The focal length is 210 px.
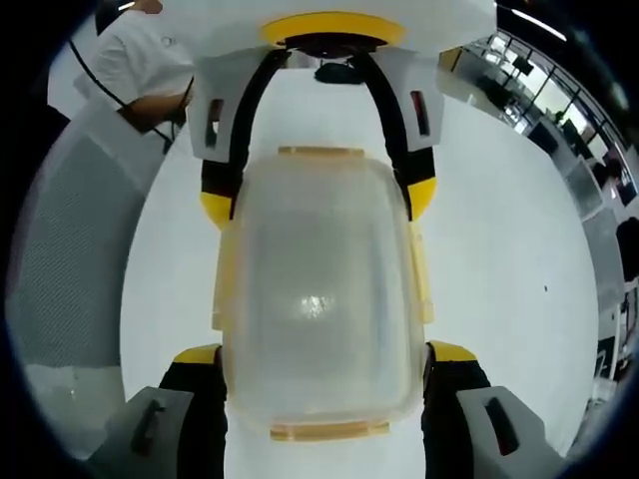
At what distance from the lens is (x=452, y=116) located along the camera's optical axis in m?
0.328

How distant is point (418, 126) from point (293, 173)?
111 millimetres

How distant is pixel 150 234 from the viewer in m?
0.182

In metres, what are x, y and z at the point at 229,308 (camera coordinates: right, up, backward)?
(-0.065, -0.043, -0.131)

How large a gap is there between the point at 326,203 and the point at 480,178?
274 mm

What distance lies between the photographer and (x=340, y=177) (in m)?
0.172

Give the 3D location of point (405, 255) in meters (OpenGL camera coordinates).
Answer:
(0.065, -0.008, -0.157)

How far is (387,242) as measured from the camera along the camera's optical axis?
161mm

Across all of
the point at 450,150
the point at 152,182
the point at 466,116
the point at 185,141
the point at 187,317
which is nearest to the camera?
the point at 187,317

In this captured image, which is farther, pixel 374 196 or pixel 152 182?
pixel 152 182

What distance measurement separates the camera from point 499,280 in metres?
0.193

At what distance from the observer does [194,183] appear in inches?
8.24

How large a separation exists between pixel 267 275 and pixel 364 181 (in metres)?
0.110

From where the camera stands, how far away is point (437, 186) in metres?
0.235

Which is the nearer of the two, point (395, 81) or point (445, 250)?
point (395, 81)

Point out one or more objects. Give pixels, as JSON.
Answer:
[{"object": "chair", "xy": [70, 259]}, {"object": "white shirt", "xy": [140, 60]}]

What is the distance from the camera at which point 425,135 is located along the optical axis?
8.6cm

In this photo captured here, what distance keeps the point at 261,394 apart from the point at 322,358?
5.0 cm
